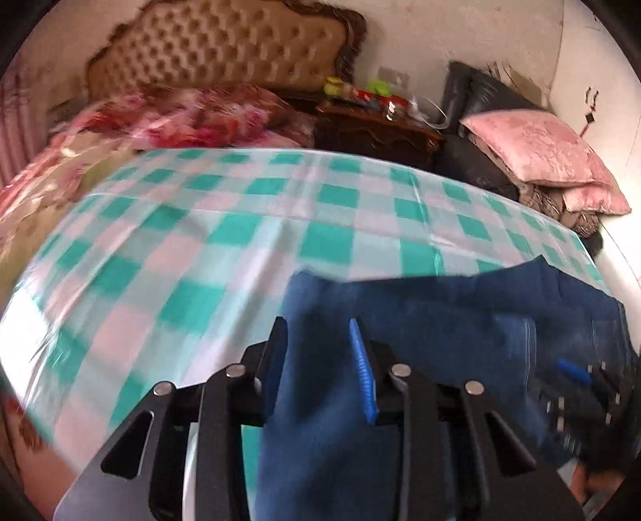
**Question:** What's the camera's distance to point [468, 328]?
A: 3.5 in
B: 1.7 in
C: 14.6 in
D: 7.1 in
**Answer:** D

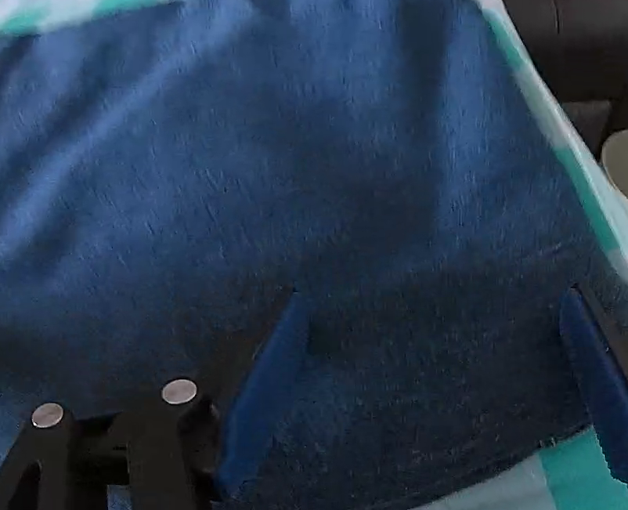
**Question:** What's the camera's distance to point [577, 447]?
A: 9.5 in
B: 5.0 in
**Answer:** B

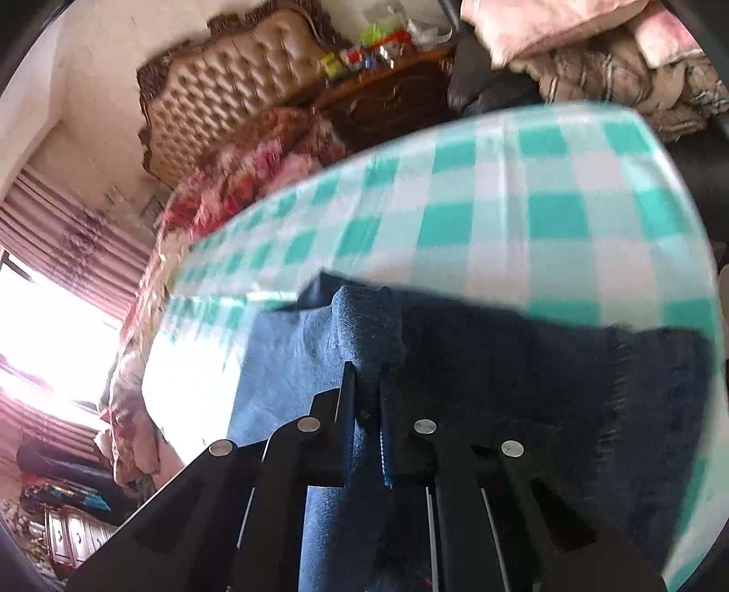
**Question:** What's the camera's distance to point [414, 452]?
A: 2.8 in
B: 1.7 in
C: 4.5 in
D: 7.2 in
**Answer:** A

